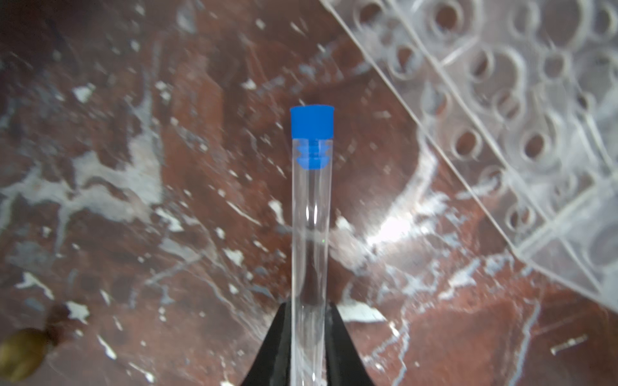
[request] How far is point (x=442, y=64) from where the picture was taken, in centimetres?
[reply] 8.3 centimetres, roughly.
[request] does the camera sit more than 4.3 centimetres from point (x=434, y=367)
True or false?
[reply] True
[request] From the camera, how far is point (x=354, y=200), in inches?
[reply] About 3.7 inches from the camera.
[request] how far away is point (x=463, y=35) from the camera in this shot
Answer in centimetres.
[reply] Approximately 8.1 centimetres.
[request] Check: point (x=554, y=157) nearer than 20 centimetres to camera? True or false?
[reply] True
